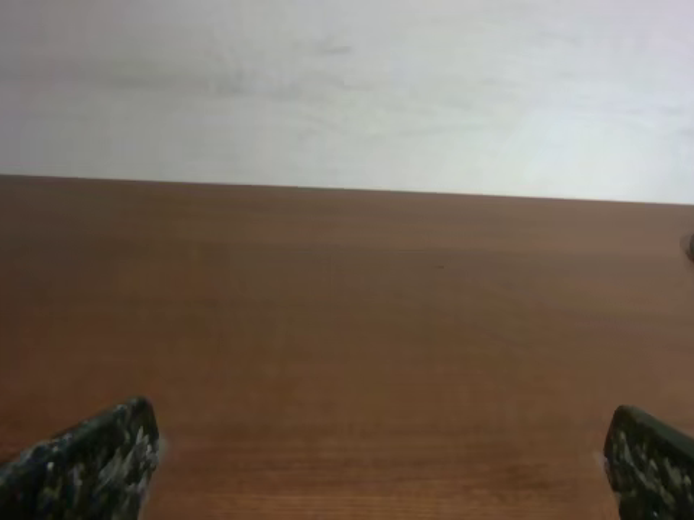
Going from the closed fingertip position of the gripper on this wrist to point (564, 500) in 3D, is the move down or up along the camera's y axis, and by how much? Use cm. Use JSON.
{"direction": "down", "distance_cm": 10.1}

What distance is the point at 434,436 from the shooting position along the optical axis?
0.947ft

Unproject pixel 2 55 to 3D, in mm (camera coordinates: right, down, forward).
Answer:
(-392, -234, 572)

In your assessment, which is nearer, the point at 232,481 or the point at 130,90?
the point at 232,481

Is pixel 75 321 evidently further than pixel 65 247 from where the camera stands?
No

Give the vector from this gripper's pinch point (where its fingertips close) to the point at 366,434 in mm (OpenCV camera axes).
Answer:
(4, 75, 197)

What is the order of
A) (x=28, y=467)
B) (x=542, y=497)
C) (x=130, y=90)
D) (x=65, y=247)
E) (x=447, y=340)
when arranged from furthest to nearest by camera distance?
(x=130, y=90)
(x=65, y=247)
(x=447, y=340)
(x=542, y=497)
(x=28, y=467)

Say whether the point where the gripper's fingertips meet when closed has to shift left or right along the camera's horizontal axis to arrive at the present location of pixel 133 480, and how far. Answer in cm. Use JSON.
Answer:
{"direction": "left", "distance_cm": 4.7}

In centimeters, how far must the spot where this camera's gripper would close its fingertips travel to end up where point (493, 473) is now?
20.9

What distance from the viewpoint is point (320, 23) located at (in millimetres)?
526

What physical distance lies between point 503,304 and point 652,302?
142mm

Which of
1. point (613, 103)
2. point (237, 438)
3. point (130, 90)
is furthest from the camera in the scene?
point (130, 90)

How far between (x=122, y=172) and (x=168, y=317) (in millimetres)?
326

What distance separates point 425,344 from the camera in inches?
14.29

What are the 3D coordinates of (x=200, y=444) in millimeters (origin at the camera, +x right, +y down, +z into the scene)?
(-87, 110, 288)

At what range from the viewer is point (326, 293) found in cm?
42.1

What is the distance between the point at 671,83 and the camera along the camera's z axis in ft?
1.713

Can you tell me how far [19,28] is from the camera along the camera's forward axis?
0.555m

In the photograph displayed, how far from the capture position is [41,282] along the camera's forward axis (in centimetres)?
43.3

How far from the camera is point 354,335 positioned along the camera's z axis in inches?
14.65

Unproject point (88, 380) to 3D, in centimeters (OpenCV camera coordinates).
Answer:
(-17.3, 8.2, 33.3)

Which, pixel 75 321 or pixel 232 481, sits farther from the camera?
pixel 75 321

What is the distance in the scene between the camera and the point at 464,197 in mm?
603

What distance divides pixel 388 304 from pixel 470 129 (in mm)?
284

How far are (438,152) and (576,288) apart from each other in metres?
0.251

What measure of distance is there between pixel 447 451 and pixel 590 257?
0.302 m

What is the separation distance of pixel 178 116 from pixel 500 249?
0.416m
